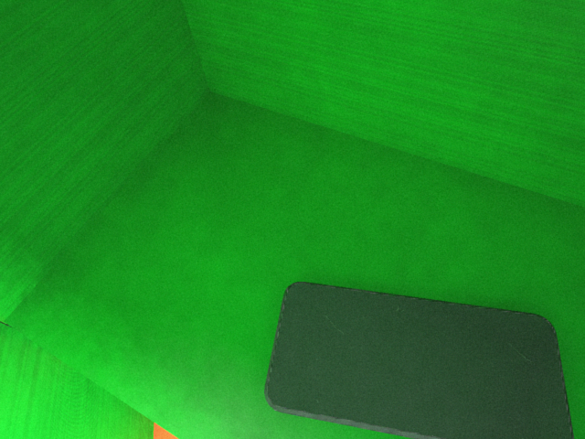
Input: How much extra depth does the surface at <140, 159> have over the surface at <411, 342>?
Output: About 8.9 centimetres
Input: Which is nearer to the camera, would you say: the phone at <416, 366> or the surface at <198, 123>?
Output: The phone at <416, 366>
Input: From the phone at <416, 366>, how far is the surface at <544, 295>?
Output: About 8.8 centimetres
